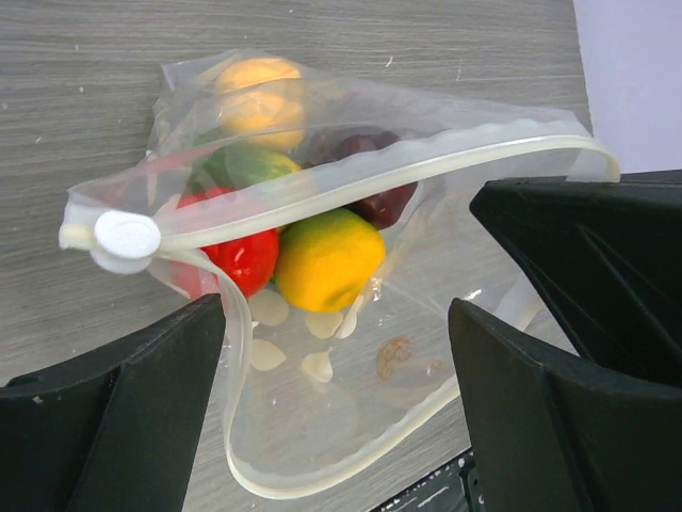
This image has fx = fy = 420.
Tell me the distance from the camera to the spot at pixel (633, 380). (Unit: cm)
The range from the camera to the spot at pixel (633, 380) is 7.8 centimetres.

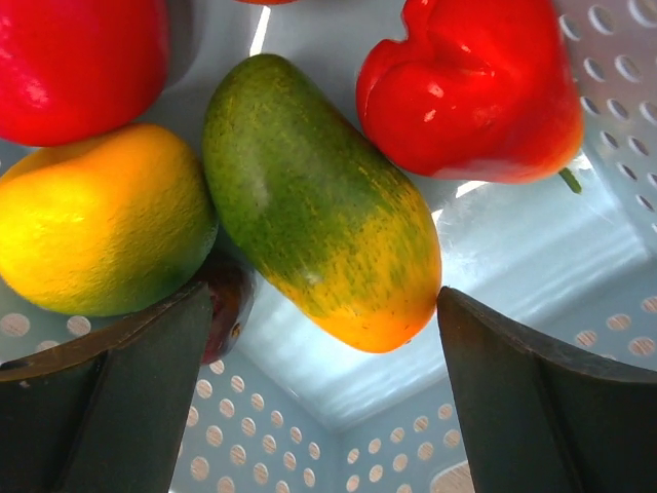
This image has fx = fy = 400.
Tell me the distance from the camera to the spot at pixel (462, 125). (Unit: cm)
The range from the camera to the spot at pixel (462, 125) is 10.8 centimetres.

